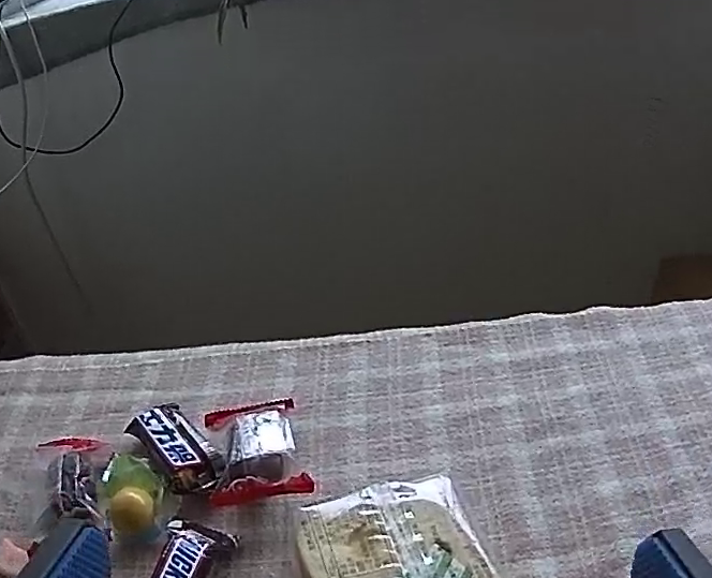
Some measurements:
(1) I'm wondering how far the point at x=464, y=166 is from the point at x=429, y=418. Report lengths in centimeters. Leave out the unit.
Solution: 47.1
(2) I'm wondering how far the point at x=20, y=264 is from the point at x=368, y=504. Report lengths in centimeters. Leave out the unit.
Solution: 75.8
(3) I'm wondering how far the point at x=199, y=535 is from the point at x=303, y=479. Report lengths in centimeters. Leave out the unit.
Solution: 6.5
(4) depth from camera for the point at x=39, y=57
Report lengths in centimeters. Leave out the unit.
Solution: 69.6
